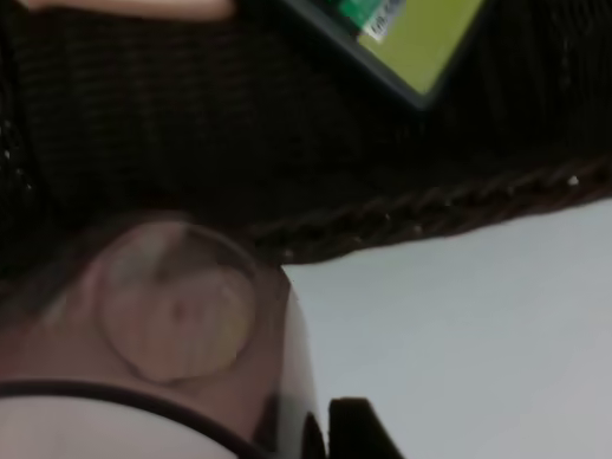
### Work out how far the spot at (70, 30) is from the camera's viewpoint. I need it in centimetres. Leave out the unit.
34.9

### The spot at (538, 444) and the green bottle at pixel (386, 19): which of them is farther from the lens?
spot at (538, 444)

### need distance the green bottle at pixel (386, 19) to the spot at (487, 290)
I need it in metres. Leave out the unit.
0.145

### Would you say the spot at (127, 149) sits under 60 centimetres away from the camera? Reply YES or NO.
YES.

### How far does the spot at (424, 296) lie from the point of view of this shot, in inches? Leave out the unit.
14.1

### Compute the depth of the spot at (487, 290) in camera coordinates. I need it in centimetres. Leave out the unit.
35.5

